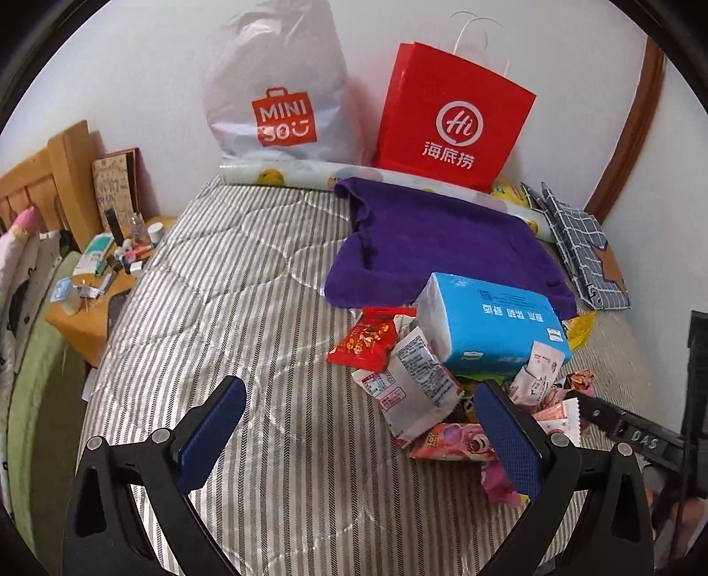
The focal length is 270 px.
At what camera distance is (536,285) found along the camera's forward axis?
1.177 ft

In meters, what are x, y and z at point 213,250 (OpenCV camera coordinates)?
(-0.171, -0.061, 0.283)

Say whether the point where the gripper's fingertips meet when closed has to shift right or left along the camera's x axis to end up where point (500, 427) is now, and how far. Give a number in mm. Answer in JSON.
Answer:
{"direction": "right", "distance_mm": 52}

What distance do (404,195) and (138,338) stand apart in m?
0.40

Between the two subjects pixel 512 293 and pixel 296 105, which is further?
pixel 296 105

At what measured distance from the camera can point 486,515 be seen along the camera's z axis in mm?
155

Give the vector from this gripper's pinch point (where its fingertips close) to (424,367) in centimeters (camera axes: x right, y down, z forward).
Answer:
(4.9, 1.5, 6.7)

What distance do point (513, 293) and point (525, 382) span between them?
8.9 centimetres

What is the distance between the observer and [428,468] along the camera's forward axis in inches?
7.06

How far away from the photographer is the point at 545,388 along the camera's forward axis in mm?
200

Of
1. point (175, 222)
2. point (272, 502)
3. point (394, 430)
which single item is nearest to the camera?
point (272, 502)

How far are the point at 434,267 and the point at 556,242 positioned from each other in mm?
362

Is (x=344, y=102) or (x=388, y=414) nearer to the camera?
(x=388, y=414)

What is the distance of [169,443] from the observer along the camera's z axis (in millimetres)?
60

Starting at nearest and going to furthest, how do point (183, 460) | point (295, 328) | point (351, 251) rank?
point (183, 460)
point (295, 328)
point (351, 251)

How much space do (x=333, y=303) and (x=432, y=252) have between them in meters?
0.17

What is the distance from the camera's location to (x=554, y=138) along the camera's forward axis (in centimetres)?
45.8

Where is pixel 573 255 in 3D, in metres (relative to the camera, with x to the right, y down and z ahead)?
(0.419, -0.090, 0.407)

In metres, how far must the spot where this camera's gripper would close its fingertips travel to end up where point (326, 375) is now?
0.10

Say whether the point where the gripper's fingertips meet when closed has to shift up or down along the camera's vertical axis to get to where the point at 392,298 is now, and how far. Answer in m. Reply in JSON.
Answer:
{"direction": "up", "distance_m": 0.038}

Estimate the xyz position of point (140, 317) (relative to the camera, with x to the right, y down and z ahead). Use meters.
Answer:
(-0.217, 0.015, 0.206)

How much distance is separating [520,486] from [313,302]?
0.23m

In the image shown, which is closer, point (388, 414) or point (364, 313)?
point (388, 414)

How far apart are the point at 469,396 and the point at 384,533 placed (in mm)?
124

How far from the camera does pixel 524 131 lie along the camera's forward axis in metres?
0.46

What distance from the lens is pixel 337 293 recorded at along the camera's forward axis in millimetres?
258

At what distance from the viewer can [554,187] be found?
56.5cm
